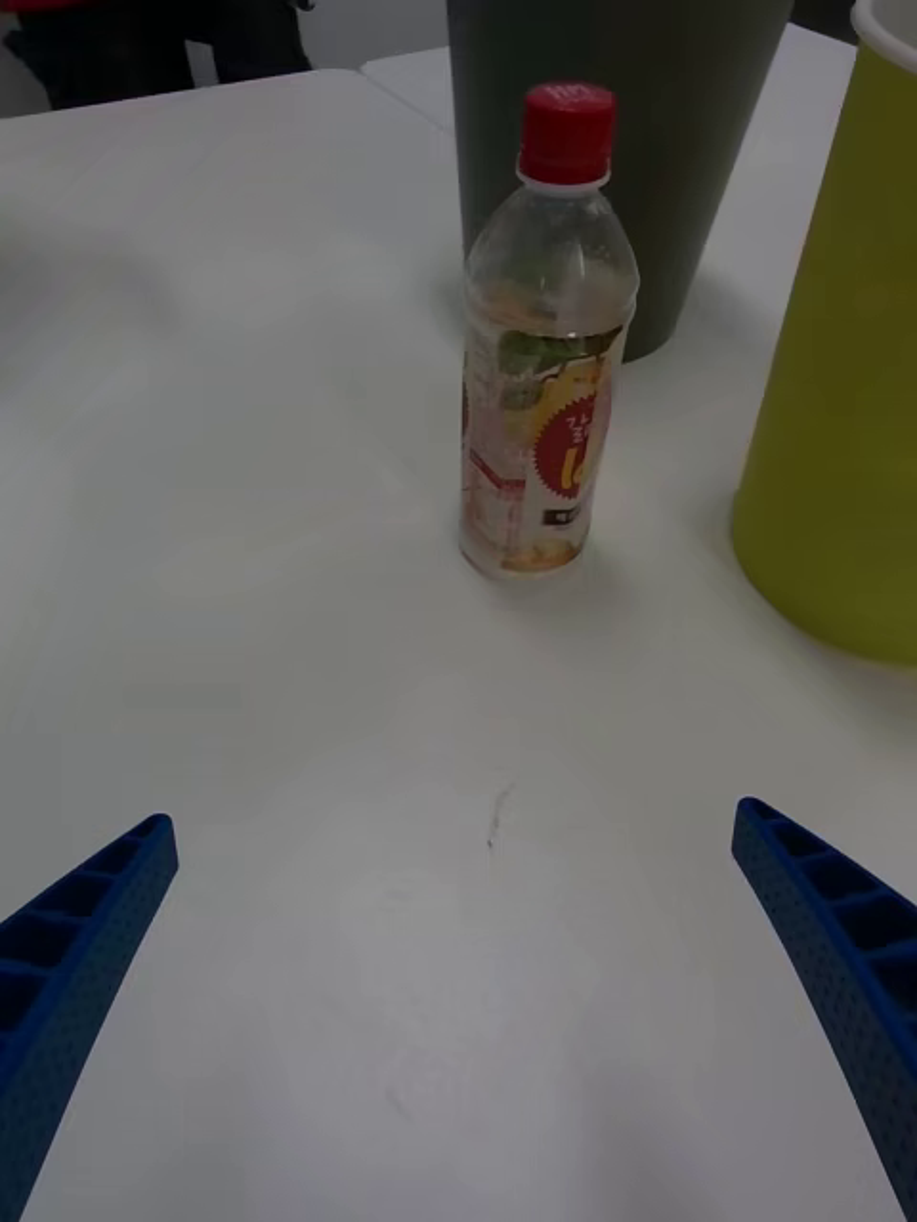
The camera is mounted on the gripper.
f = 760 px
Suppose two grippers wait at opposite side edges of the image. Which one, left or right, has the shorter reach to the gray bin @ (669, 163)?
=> right
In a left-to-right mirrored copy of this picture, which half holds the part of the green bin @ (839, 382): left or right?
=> left
